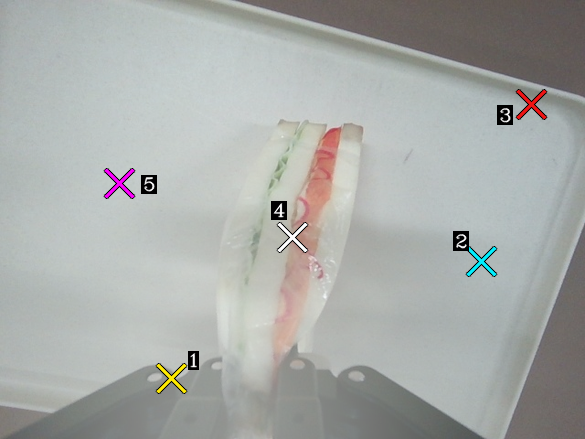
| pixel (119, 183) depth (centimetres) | 21 |
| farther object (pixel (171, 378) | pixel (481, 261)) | pixel (481, 261) |
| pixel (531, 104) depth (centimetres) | 21 |
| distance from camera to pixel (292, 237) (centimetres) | 13 |
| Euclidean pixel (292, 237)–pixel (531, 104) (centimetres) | 18 |
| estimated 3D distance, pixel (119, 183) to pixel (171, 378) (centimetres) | 14 |
